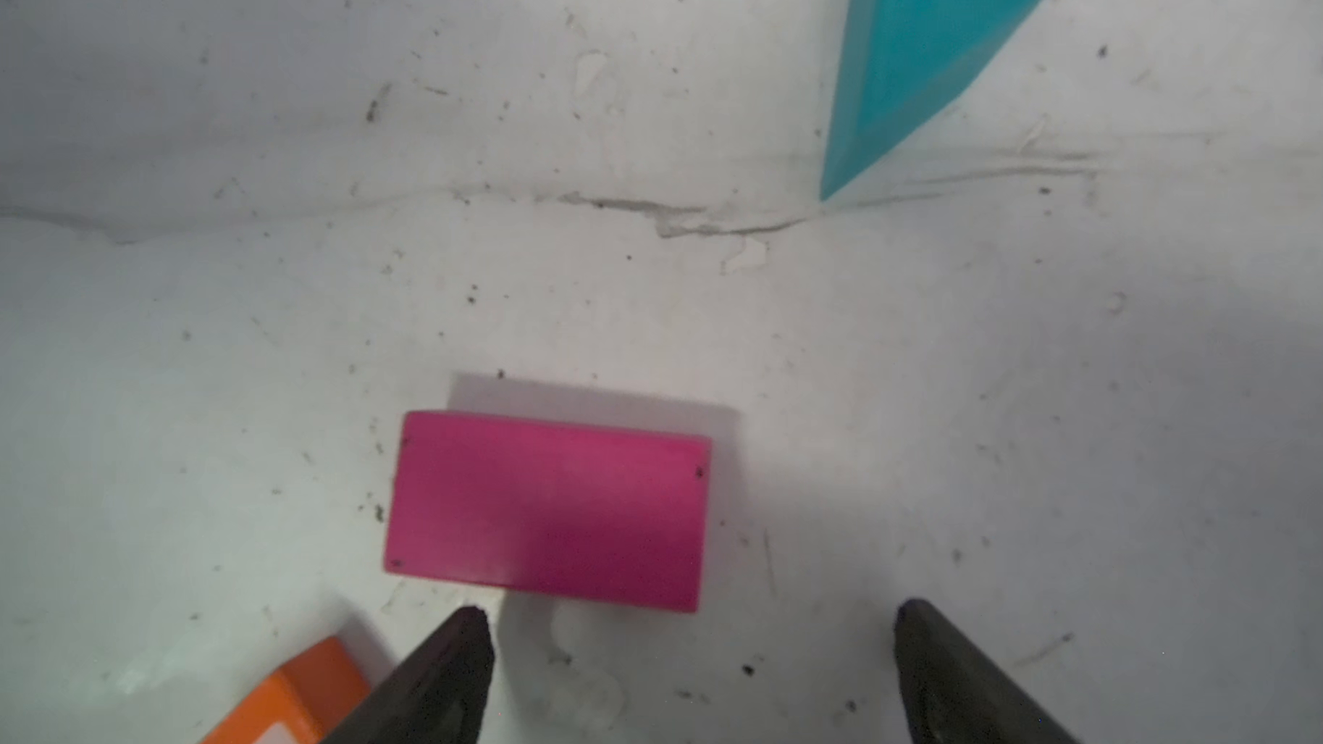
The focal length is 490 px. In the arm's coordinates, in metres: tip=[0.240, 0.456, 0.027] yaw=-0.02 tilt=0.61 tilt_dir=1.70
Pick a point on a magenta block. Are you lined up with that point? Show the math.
Magenta block: at (549, 511)
Where the gripper would land if lowered vertically: (685, 612)
Gap right in the picture ≈ -0.024 m
Gap up in the picture ≈ 0.022 m
Picture right, in the arm's axes = (cos(yaw), sin(yaw)) = (cos(-0.02), sin(-0.02)) = (1.000, -0.020)
Picture up, in the arm's axes = (-sin(yaw), cos(yaw)) = (0.020, 1.000)
Move = gap right × picture right + gap up × picture up = -0.024 × (1.000, -0.020) + 0.022 × (0.020, 1.000) = (-0.024, 0.022) m
Goal = tip + move = (0.240, 0.456) + (-0.024, 0.022) = (0.216, 0.478) m
Length of the move = √((-0.024)² + 0.022²) = 0.033 m
Lined up (within 0.02 m)? 0.033 ≥ 0.02, so no
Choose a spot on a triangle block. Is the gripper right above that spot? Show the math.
Triangle block: at (925, 40)
Where the gripper would land if lowered vertically: (685, 612)
Gap right in the picture ≈ 0.042 m
Gap up in the picture ≈ 0.094 m
Picture right, in the arm's axes = (cos(yaw), sin(yaw)) = (cos(-0.02), sin(-0.02)) = (1.000, -0.020)
Picture up, in the arm's axes = (-sin(yaw), cos(yaw)) = (0.020, 1.000)
Move = gap right × picture right + gap up × picture up = 0.042 × (1.000, -0.020) + 0.094 × (0.020, 1.000) = (0.044, 0.093) m
Goal = tip + move = (0.240, 0.456) + (0.044, 0.093) = (0.284, 0.549) m
Length of the move = √(0.044² + 0.093²) = 0.103 m
Lined up (within 0.02 m)? 0.103 ≥ 0.02, so no
